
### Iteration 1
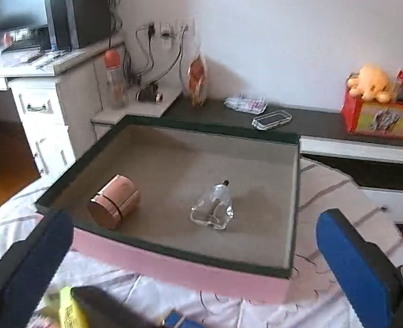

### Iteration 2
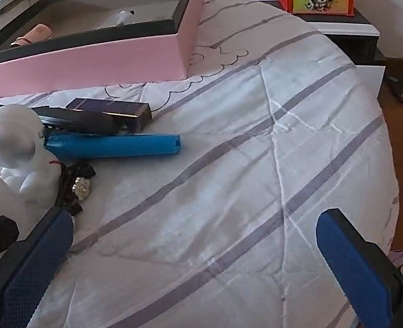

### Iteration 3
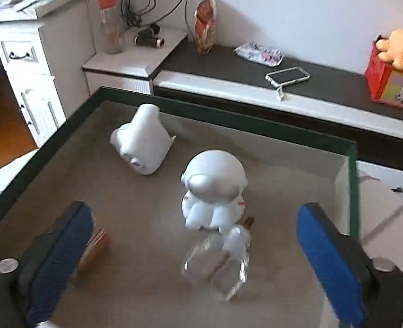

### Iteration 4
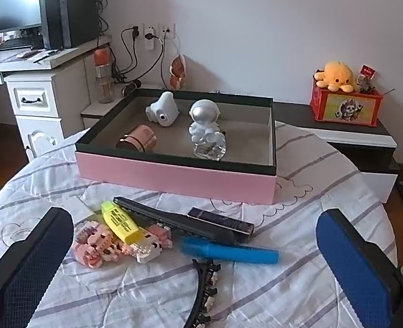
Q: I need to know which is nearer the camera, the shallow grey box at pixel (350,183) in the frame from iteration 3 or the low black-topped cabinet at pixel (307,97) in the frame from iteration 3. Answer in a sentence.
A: I'd say the shallow grey box.

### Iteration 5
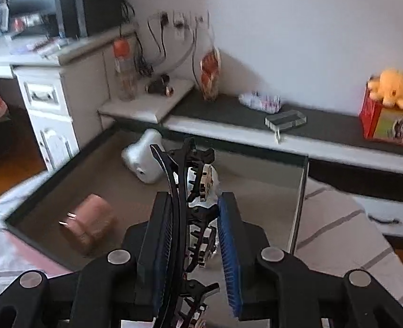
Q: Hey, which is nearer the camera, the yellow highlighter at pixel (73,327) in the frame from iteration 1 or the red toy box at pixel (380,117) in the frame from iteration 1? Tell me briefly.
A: The yellow highlighter, by the look of it.
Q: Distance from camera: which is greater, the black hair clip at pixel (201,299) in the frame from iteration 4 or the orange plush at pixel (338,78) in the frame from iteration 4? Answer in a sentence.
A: The farther one is the orange plush.

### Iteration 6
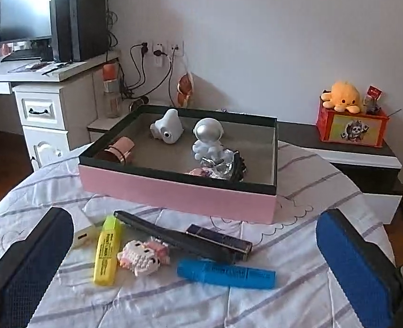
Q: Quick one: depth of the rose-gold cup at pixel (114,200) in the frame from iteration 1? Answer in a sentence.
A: I'd say 314 millimetres.
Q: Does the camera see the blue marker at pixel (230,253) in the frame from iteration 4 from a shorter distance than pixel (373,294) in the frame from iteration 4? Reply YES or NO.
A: NO.
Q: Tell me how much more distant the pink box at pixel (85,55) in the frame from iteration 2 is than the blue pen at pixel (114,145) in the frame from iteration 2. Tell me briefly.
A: Just about 57 millimetres.
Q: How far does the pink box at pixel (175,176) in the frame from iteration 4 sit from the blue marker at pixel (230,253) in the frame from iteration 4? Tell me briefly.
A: About 128 millimetres apart.
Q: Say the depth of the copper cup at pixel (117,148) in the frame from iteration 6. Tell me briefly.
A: About 437 millimetres.
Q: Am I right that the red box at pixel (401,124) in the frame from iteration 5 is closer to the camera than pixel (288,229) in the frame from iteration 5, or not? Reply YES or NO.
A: NO.
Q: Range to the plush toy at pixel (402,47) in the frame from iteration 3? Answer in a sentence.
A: I'd estimate 752 millimetres.
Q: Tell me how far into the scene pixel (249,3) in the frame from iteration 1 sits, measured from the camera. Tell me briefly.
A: Roughly 1087 millimetres from the viewpoint.
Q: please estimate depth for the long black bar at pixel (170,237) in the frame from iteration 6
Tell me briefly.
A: 307 millimetres, roughly.
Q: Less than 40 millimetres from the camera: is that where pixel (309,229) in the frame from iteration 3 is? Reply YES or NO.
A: NO.
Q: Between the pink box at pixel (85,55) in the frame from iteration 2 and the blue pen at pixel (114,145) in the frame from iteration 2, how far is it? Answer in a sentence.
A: That's roughly 115 millimetres.
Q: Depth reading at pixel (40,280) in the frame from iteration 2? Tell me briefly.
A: About 79 millimetres.
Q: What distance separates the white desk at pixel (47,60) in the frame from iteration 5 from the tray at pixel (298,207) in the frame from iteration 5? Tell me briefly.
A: 953 millimetres
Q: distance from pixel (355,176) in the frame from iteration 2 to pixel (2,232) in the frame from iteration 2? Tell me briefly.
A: 201 millimetres
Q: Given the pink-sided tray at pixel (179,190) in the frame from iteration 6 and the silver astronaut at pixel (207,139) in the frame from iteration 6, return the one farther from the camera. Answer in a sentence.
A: The silver astronaut, it's more distant.
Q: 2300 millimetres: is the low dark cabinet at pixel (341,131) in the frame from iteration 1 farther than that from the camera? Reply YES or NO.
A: NO.
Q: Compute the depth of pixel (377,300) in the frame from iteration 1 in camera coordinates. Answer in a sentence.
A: The depth is 64 millimetres.
